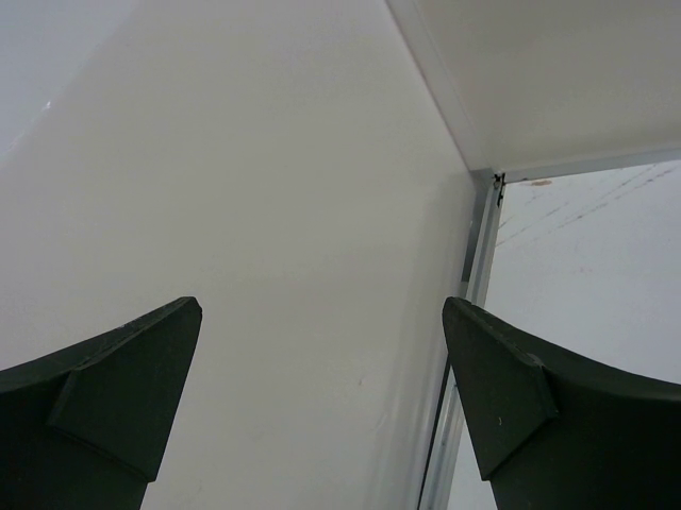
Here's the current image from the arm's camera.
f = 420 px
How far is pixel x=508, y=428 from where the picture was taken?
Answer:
about 3.8 inches
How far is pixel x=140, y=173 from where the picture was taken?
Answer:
about 10.8 inches
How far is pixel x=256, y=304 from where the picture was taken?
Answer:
about 14.0 inches
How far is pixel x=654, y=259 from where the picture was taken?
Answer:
about 20.8 inches
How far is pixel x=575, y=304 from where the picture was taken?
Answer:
about 21.9 inches
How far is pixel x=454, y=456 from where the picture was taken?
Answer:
about 21.7 inches
